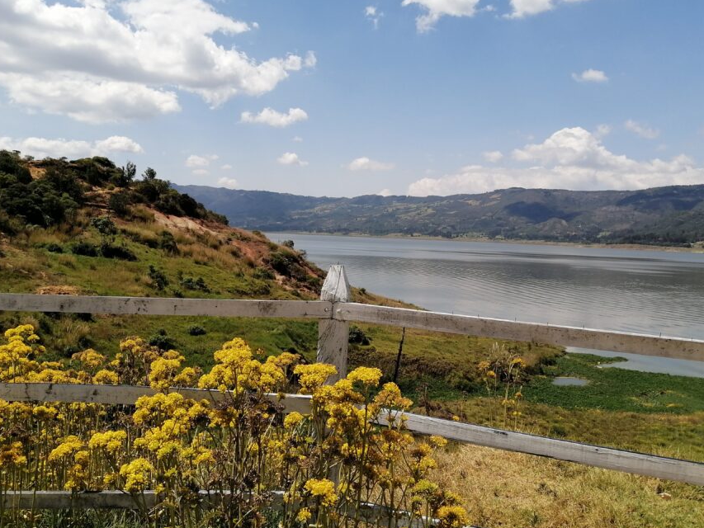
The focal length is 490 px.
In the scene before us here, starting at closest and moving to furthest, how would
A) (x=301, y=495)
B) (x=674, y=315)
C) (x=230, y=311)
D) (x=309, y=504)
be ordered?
(x=301, y=495), (x=309, y=504), (x=230, y=311), (x=674, y=315)

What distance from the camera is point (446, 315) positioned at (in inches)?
129

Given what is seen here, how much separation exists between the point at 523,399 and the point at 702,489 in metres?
11.7

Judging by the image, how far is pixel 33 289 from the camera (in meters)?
14.6

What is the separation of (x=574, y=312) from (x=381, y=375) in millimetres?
46532

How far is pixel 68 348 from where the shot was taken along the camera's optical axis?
39.6ft

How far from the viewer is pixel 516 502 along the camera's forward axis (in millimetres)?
5434

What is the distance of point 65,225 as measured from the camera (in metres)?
22.9

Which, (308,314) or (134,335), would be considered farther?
(134,335)

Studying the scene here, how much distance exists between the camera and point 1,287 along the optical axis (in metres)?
14.3

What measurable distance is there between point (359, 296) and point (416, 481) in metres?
27.3

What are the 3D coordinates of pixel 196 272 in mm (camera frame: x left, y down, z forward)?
(7294, 414, 22630)

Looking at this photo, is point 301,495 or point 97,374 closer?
point 301,495

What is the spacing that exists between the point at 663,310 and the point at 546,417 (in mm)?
41464

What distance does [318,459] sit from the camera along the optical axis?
256 centimetres

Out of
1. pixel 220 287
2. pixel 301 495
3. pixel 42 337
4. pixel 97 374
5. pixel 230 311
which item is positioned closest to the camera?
pixel 301 495

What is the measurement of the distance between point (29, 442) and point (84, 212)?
27.0 m

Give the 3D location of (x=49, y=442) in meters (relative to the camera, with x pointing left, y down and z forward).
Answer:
(2.36, 1.39, 3.77)

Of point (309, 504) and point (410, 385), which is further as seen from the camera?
point (410, 385)

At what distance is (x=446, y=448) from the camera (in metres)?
7.84

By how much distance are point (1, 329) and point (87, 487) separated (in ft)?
36.2

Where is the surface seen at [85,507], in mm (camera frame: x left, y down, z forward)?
(1798, 1646, 3268)

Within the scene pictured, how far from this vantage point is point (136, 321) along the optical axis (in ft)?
49.3
